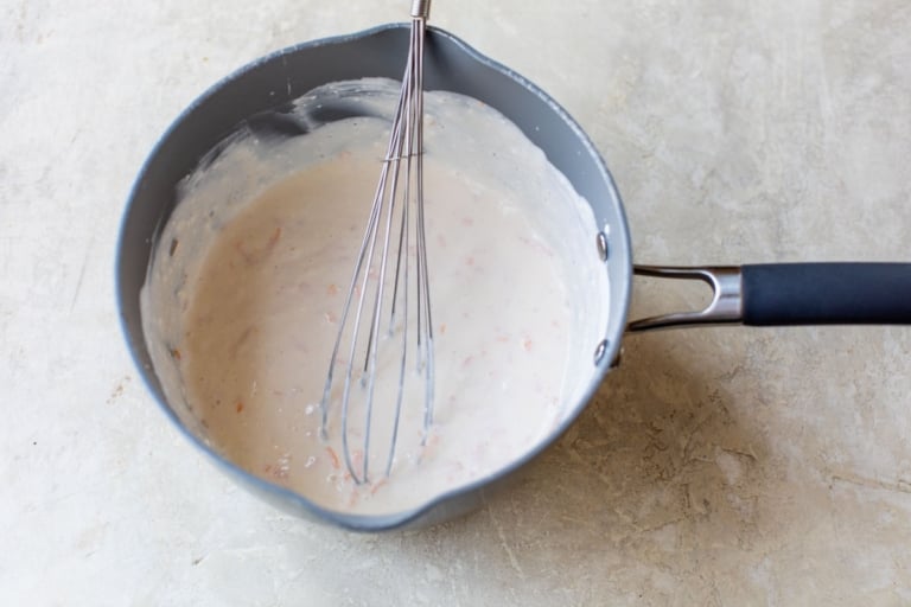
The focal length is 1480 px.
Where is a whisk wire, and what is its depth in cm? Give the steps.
Location: (402, 274)
Endpoints: (363, 480), (420, 0)
Apparent span = √((420 - 363)² + (480 - 0)²) = 483 px
Physical span ≈ 16.8 cm
Depth = focal length · physical span / apparent span = 1480 · 16.8 / 483 = 51.5 cm
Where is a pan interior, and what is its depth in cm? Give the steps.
Location: (299, 264)
Endpoints: (142, 300), (605, 289)
Apparent span = √((605 - 142)² + (300 - 289)²) = 463 px
Physical span ≈ 16.1 cm
Depth = focal length · physical span / apparent span = 1480 · 16.1 / 463 = 51.5 cm
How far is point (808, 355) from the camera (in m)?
0.523
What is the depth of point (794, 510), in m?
0.504
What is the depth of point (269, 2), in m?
0.569
